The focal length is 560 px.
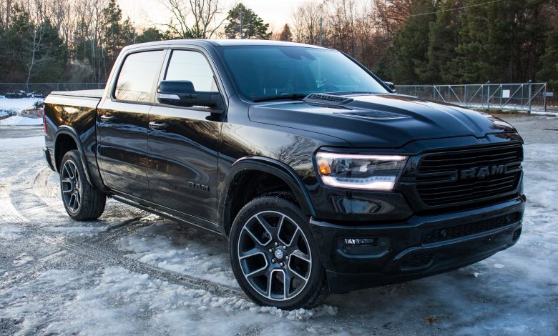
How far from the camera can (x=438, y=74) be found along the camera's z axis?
49.9m

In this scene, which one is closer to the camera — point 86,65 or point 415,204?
point 415,204

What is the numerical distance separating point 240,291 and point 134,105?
2076 mm

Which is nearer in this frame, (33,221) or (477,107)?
(33,221)

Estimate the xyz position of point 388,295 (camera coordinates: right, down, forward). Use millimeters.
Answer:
(788, 916, 4023)

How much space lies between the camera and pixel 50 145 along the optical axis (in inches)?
262

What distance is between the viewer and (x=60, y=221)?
249 inches

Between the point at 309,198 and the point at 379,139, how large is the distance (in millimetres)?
538

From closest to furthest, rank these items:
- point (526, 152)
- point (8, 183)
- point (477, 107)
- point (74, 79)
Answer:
point (8, 183)
point (526, 152)
point (477, 107)
point (74, 79)

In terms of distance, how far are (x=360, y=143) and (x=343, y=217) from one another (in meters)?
0.44

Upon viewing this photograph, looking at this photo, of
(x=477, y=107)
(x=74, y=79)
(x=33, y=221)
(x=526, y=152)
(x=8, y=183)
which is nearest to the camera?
(x=33, y=221)

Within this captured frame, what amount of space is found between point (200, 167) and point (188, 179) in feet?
0.69

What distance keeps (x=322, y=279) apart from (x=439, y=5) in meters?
53.2

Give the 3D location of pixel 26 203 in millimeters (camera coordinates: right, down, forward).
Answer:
(-3293, 461, 7301)

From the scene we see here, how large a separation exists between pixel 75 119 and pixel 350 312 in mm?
3852

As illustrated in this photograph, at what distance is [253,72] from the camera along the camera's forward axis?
441cm

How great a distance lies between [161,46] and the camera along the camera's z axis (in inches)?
202

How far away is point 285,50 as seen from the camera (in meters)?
4.84

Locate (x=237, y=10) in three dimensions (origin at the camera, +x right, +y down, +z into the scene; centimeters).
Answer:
(-499, -1881, 6688)

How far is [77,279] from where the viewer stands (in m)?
4.40

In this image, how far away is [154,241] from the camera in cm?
548

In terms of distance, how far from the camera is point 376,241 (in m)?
3.19

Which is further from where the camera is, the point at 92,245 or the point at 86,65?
the point at 86,65
